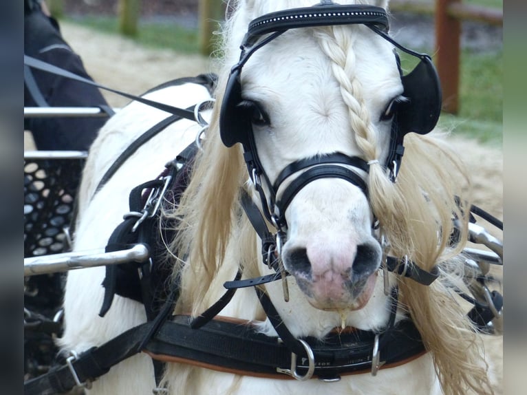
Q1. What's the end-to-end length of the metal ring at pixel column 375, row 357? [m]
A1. 0.07 metres

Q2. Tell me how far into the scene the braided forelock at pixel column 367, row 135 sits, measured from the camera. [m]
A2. 1.81 metres

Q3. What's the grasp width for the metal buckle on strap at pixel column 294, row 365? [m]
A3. 0.05 metres

